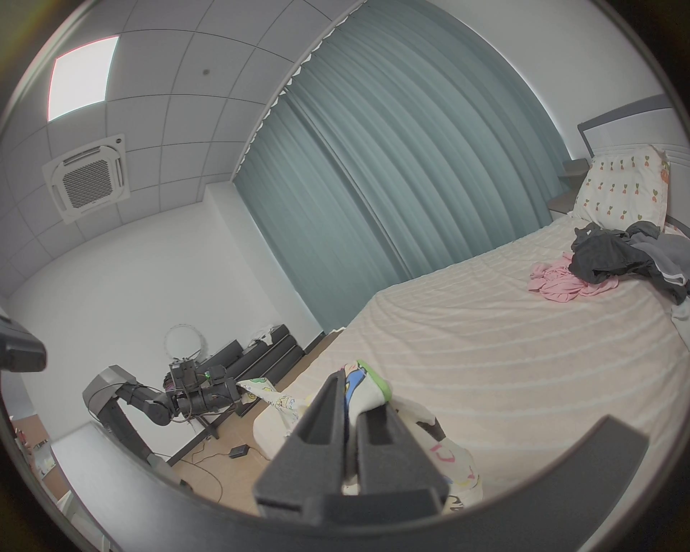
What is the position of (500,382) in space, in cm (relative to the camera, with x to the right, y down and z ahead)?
(39.7, 27.0, 34.5)

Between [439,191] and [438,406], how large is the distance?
1.432 m

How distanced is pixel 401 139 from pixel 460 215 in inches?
30.31

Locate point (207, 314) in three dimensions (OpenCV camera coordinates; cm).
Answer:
(-180.3, 50.4, 207.5)

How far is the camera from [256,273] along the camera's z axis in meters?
2.449

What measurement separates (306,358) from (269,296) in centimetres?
99.5

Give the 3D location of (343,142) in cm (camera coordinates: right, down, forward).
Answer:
(-0.7, -123.8, 149.2)

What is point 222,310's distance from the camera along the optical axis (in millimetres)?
2229

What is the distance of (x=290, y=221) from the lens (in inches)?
88.44

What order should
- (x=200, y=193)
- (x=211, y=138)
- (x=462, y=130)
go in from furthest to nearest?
(x=200, y=193)
(x=211, y=138)
(x=462, y=130)

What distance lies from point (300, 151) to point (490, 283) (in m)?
2.076

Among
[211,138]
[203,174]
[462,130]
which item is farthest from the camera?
[203,174]

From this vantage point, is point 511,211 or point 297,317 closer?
point 511,211

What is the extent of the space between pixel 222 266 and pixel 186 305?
74.9cm

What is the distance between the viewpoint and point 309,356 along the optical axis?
7.911ft

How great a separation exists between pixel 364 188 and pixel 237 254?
1971 mm

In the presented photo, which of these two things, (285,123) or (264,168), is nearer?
(285,123)

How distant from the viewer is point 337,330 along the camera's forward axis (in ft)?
8.604

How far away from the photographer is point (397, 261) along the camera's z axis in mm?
1709

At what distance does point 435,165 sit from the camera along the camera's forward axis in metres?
1.217

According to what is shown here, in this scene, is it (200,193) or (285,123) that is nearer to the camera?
(285,123)

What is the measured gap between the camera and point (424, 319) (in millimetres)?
866

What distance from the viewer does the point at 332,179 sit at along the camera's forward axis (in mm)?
1707
